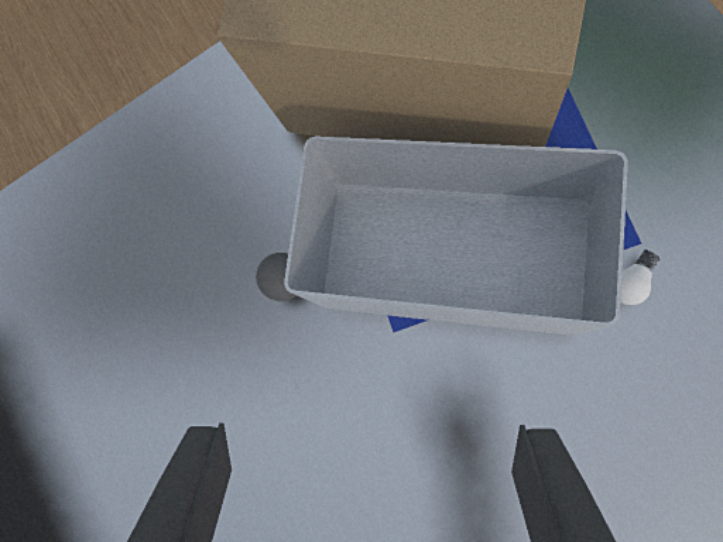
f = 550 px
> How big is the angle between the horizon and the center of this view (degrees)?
76
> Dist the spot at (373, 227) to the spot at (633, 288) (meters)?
0.21
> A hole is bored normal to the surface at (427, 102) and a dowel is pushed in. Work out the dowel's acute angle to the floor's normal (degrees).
90
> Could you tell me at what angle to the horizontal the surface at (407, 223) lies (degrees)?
0
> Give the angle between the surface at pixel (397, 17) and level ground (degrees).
0
